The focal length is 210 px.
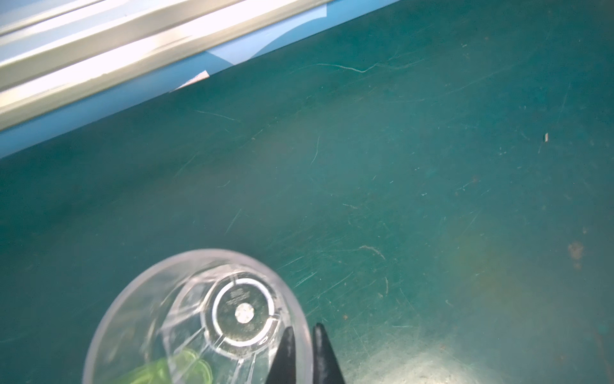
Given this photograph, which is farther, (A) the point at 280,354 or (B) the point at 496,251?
(B) the point at 496,251

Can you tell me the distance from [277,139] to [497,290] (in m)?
0.225

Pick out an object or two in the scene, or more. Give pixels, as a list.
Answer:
- clear faceted glass (213, 319)

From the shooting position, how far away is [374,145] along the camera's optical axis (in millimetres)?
203

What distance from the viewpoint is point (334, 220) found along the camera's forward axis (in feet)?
0.614

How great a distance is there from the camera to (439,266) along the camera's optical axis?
0.182 metres

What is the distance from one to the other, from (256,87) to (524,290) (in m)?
0.293

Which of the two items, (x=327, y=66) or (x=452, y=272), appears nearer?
(x=452, y=272)

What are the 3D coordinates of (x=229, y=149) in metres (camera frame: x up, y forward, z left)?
(0.052, 0.198, 0.067)

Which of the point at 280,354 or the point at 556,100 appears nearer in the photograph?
the point at 280,354

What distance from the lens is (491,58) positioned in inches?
8.98

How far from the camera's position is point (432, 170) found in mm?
200

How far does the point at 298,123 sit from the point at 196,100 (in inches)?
3.97

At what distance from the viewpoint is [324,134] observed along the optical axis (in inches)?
8.03

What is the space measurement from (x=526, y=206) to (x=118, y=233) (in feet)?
1.178

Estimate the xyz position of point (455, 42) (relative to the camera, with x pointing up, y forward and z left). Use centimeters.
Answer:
(16.9, 23.1, -16.4)

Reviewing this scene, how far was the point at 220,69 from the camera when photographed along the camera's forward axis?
21.4 centimetres

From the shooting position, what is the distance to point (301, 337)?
0.150 m
